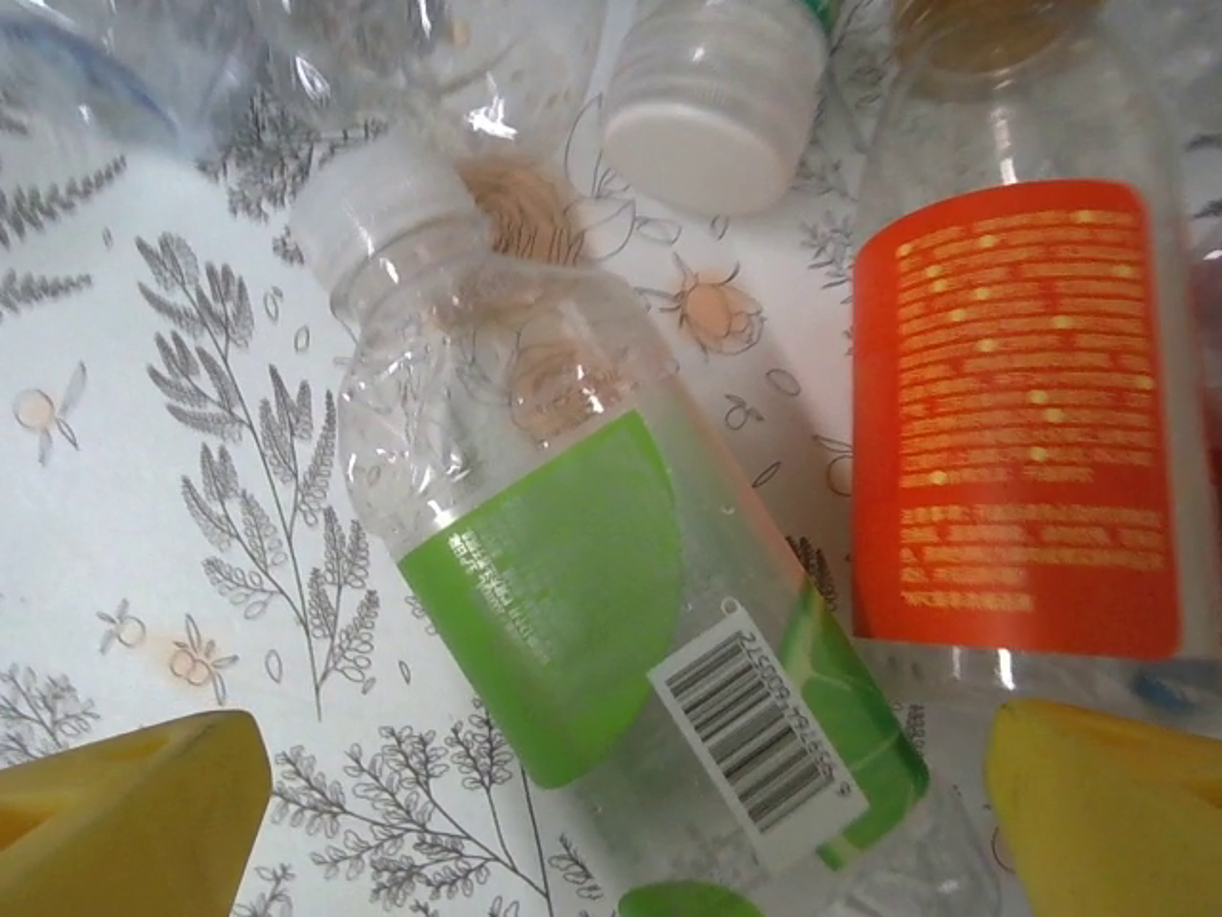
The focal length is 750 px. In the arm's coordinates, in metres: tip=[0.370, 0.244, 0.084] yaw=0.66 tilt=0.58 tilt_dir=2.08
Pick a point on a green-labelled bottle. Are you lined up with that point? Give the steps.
Green-labelled bottle: at (573, 612)
Where the gripper would land: (617, 723)
Offset right in the image ≈ -0.006 m
Offset up in the image ≈ 0.015 m
Image right, in the arm's axes = (cos(yaw), sin(yaw)) = (cos(0.66), sin(0.66)) = (0.790, 0.613)
Image up, in the arm's axes = (-sin(yaw), cos(yaw)) = (-0.613, 0.790)
Move = offset right × image right + offset up × image up = -0.006 × (0.790, 0.613) + 0.015 × (-0.613, 0.790) = (-0.014, 0.008) m
Goal = tip + move = (0.370, 0.244) + (-0.014, 0.008) = (0.356, 0.252) m
Distance to move = √((-0.014)² + 0.008²) = 0.016 m
Lined up (within 0.02 m)? 0.016 < 0.02, so yes
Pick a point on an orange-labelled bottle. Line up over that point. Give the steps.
Orange-labelled bottle: at (1012, 421)
Where the gripper would land: (617, 723)
Offset right in the image ≈ 0.061 m
Offset up in the image ≈ 0.043 m
Image right, in the arm's axes = (cos(yaw), sin(yaw)) = (cos(0.66), sin(0.66)) = (0.790, 0.613)
Image up, in the arm's axes = (-sin(yaw), cos(yaw)) = (-0.613, 0.790)
Move = offset right × image right + offset up × image up = 0.061 × (0.790, 0.613) + 0.043 × (-0.613, 0.790) = (0.022, 0.071) m
Goal = tip + move = (0.370, 0.244) + (0.022, 0.071) = (0.392, 0.315) m
Distance to move = √(0.022² + 0.071²) = 0.074 m
Lined up already (within 0.02 m)? 0.074 ≥ 0.02, so no
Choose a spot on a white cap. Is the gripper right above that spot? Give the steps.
White cap: at (707, 106)
Where the gripper would land: (617, 723)
Offset right in the image ≈ 0.019 m
Offset up in the image ≈ 0.103 m
Image right, in the arm's axes = (cos(yaw), sin(yaw)) = (cos(0.66), sin(0.66)) = (0.790, 0.613)
Image up, in the arm's axes = (-sin(yaw), cos(yaw)) = (-0.613, 0.790)
Move = offset right × image right + offset up × image up = 0.019 × (0.790, 0.613) + 0.103 × (-0.613, 0.790) = (-0.048, 0.093) m
Goal = tip + move = (0.370, 0.244) + (-0.048, 0.093) = (0.322, 0.337) m
Distance to move = √((-0.048)² + 0.093²) = 0.105 m
Lined up (within 0.02 m)? 0.105 ≥ 0.02, so no
